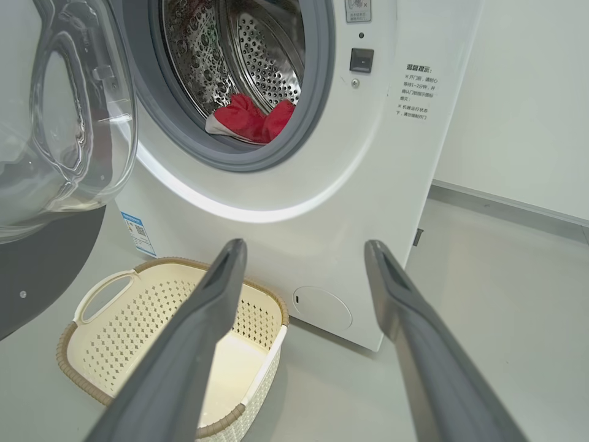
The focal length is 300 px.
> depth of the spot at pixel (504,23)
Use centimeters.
61.2 cm
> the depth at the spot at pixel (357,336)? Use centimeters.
49.1 cm
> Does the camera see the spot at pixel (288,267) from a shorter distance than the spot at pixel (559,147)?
Yes
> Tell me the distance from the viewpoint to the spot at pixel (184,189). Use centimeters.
49.7 cm
